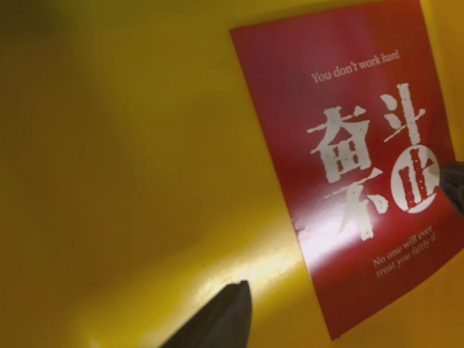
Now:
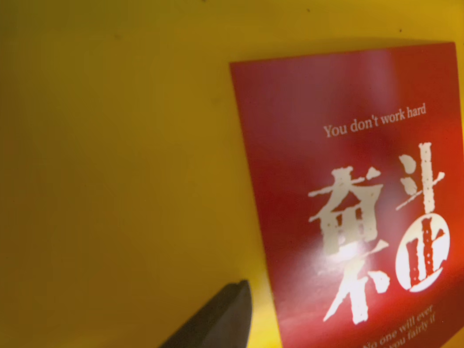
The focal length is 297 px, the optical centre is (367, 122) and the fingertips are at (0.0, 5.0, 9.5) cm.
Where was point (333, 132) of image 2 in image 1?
[320, 78]
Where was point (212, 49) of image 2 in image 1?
[215, 20]
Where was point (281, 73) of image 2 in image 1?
[271, 34]
